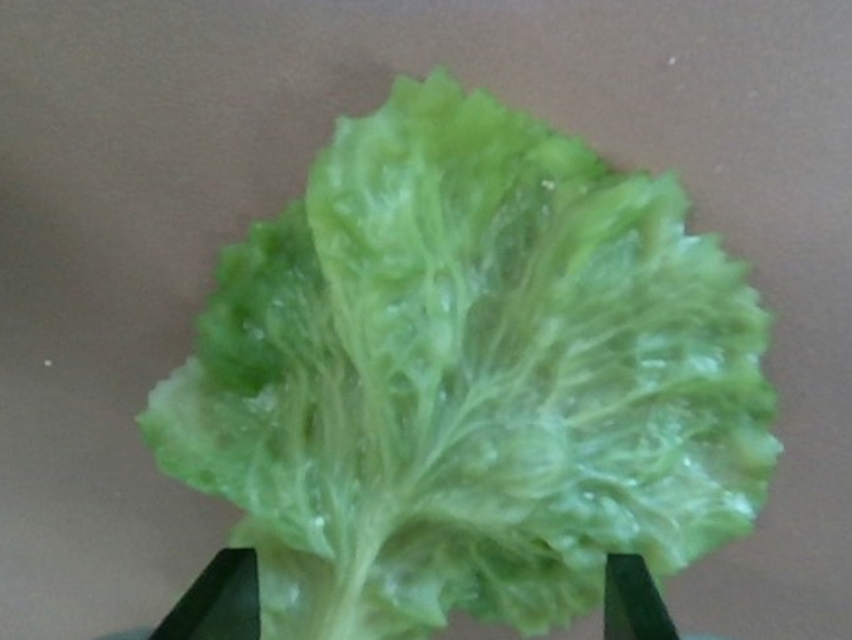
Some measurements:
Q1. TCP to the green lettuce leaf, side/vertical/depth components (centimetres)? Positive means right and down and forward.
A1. +0.8, -5.0, -2.0

